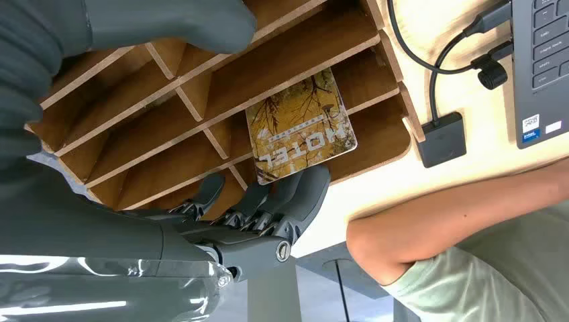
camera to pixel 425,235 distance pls 320 mm
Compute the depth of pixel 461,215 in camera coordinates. 315 mm
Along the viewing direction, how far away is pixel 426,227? 320 mm
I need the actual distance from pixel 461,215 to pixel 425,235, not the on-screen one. 46 mm
